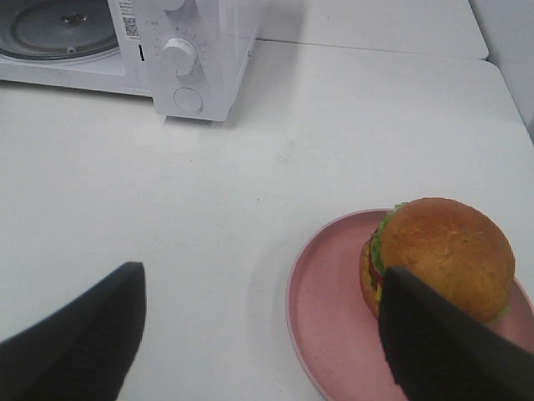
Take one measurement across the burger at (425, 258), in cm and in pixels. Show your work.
True span ≈ 12.9 cm
Endpoints: (362, 254), (515, 264)
Span in pixels = √((515 − 362)² + (264 − 254)²) = 153 px
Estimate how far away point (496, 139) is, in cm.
54.4
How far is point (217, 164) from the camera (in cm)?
50.0
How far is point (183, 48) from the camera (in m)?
0.449
